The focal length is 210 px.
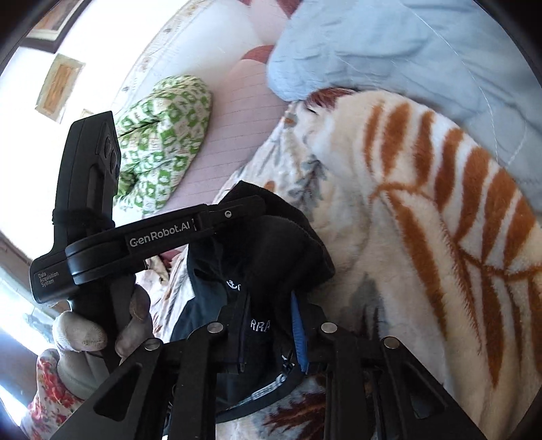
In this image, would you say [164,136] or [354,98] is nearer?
[354,98]

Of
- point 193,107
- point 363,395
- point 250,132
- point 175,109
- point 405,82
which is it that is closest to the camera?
point 363,395

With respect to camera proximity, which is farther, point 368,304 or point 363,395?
point 368,304

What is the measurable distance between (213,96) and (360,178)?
0.543m

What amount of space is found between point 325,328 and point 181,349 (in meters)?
0.059

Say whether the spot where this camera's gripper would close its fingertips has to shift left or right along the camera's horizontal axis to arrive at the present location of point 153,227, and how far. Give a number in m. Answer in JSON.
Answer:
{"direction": "left", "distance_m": 0.057}

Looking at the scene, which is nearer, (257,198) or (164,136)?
(257,198)

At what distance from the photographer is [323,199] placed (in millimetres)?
201

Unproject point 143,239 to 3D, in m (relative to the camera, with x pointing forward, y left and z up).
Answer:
(0.086, 0.059, -0.003)

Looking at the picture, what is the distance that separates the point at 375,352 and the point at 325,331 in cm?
2.3

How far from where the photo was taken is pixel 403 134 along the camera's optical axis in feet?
0.253

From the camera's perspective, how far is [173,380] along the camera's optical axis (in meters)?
0.062

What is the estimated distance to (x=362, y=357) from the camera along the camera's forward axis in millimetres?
63

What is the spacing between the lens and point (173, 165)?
1.603 ft

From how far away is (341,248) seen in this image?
0.510 ft

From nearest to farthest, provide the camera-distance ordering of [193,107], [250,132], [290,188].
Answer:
[290,188] → [193,107] → [250,132]

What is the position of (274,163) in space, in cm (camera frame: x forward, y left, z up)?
(34.1, -1.2, 11.9)

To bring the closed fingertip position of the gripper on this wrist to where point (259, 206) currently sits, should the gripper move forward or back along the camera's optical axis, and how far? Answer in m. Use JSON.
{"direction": "forward", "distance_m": 0.021}

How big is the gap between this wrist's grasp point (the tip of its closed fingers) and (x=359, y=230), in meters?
0.078

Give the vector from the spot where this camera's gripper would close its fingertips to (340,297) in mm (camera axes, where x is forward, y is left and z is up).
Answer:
(5, -50, -8)

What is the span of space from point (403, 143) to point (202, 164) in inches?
20.98

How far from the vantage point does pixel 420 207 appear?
0.215 feet

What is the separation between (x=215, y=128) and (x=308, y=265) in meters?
0.497

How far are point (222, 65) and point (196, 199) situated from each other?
53.8 cm

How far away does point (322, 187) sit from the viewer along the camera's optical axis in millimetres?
211

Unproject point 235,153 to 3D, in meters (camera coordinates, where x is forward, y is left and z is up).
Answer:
(0.520, 0.087, 0.211)

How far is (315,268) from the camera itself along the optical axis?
12.0 centimetres
